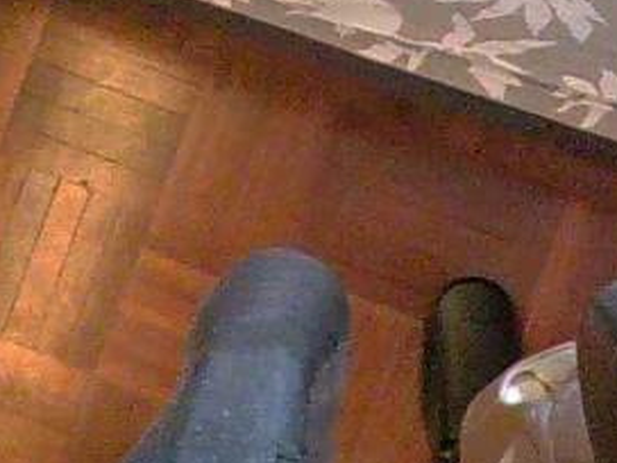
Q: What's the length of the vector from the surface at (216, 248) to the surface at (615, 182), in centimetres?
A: approx. 30.0 centimetres
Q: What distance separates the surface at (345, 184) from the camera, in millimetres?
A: approx. 680 millimetres
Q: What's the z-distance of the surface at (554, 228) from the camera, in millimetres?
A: approx. 661 millimetres
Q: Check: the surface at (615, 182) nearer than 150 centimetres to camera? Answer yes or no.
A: yes
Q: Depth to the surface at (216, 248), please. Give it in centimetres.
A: approx. 69.3 centimetres
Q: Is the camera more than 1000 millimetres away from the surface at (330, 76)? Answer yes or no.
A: no
